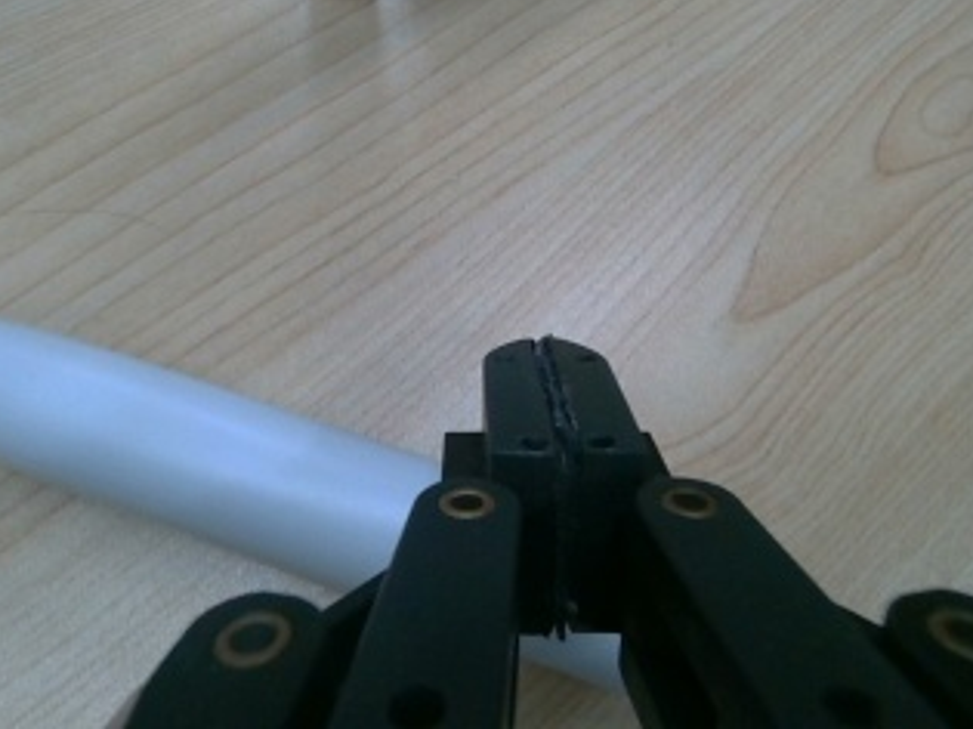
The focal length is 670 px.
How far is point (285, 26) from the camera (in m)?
0.167
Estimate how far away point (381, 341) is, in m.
0.137
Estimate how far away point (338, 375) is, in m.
0.134
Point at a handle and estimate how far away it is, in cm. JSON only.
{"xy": [106, 430], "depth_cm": 11.4}
